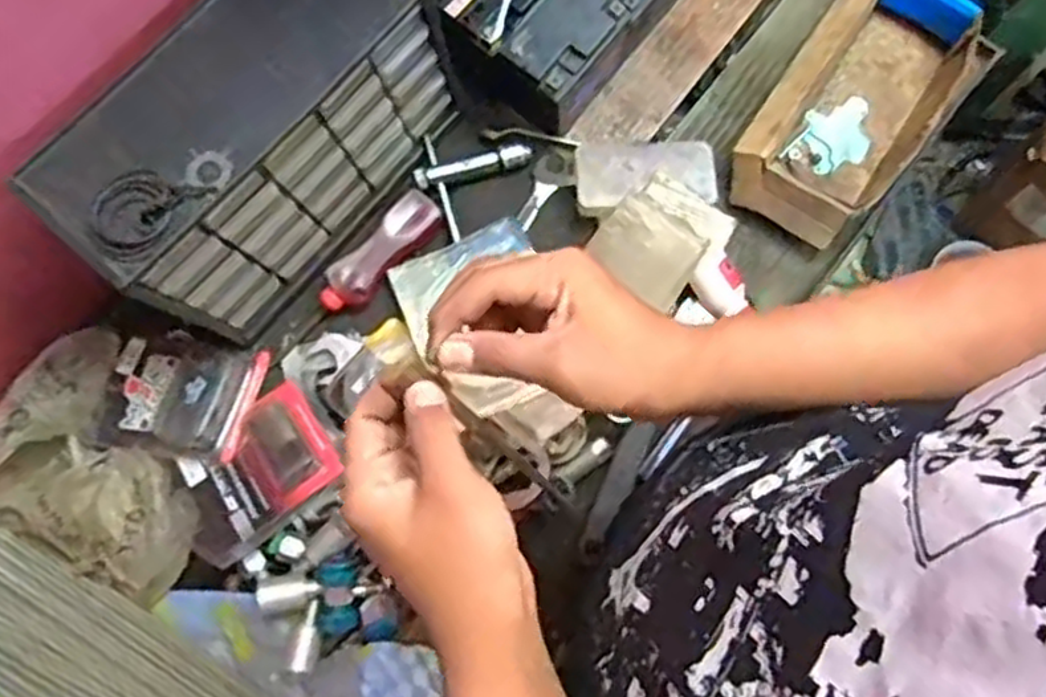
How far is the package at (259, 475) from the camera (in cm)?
69.5
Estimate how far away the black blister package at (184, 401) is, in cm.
71.4
